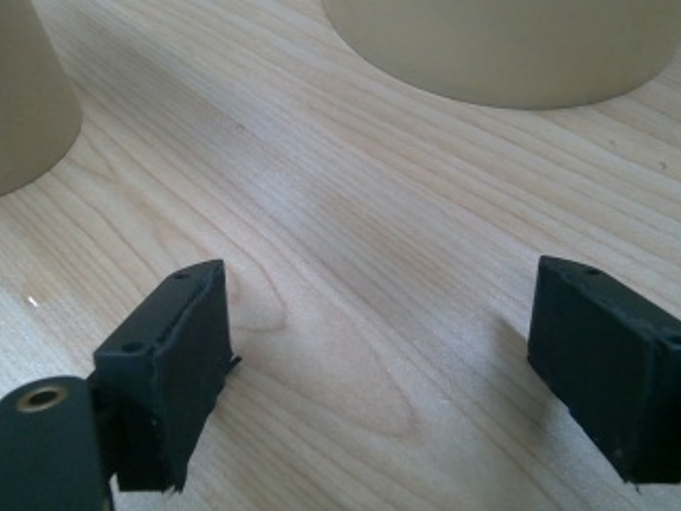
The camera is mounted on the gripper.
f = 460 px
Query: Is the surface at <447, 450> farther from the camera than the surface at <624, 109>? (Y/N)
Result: N.
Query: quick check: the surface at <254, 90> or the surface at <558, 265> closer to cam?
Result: The surface at <558, 265>.
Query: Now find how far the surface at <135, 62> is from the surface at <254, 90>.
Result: 44 mm.
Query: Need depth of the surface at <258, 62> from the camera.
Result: 156 mm.
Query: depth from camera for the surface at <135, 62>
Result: 156 mm.
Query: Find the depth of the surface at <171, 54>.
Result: 158 mm.
